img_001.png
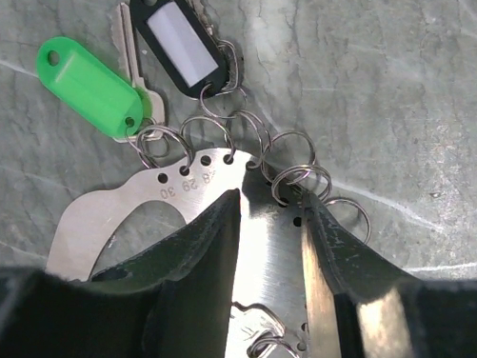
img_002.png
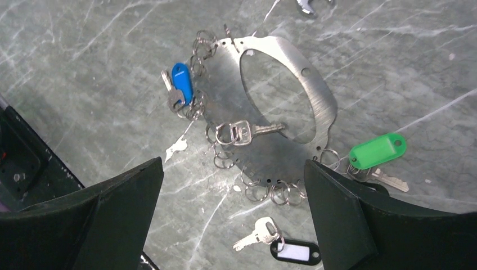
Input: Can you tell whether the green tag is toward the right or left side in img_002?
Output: right
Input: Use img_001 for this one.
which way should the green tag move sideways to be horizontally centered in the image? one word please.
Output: right
